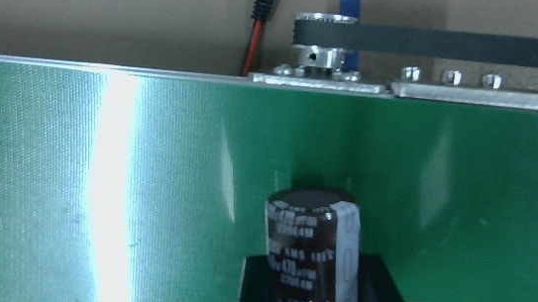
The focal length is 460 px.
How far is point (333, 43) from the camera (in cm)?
18.2
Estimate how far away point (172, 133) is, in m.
0.17
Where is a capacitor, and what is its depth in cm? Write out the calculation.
Pixel: (312, 223)
Edge pixels: (269, 269), (357, 269)
Span in the image = 357 - 269 = 88 px
True span ~ 2.7 cm
Depth = focal length * true span / span in the image = 460 * 2.7 / 88 = 14.1 cm
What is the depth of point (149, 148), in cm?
17.2
